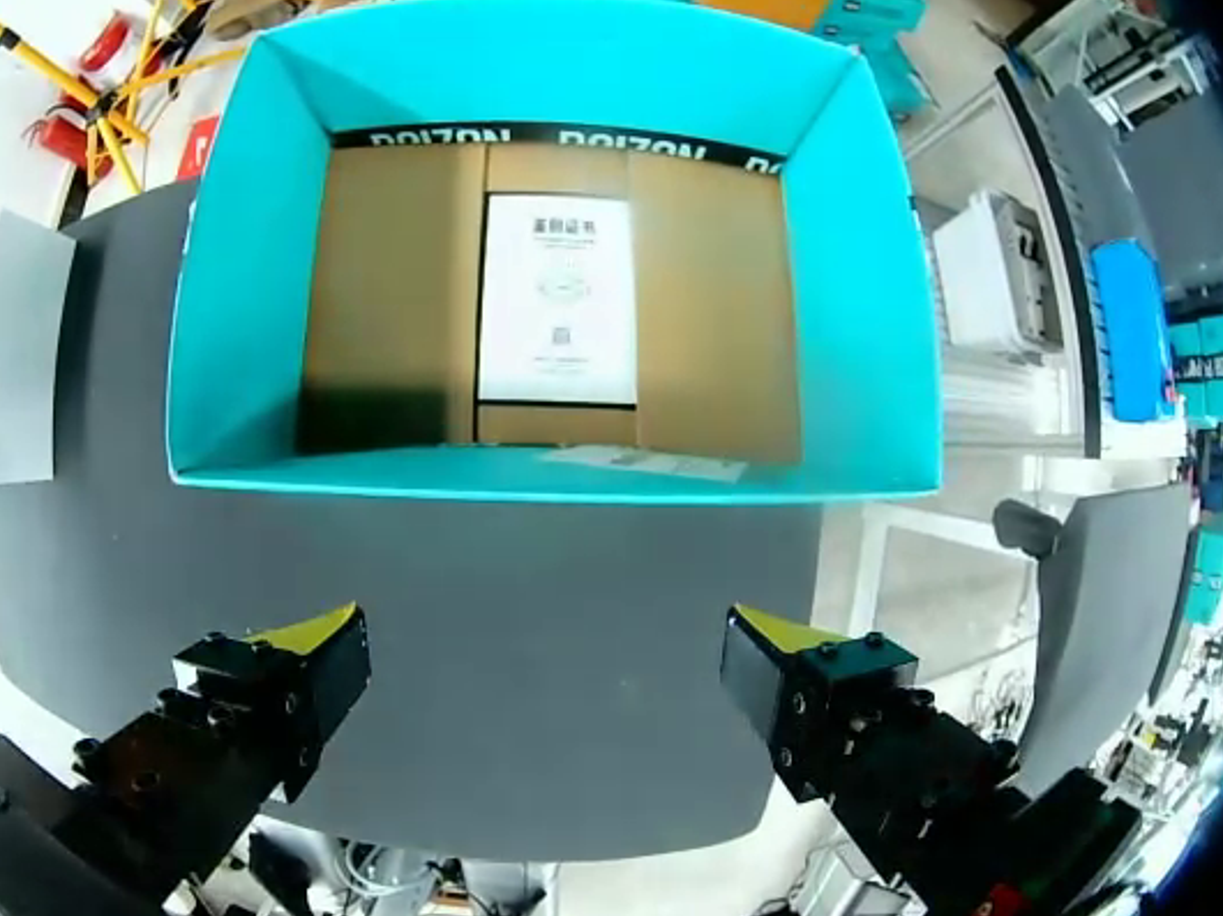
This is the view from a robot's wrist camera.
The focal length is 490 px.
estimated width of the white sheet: 112 millimetres
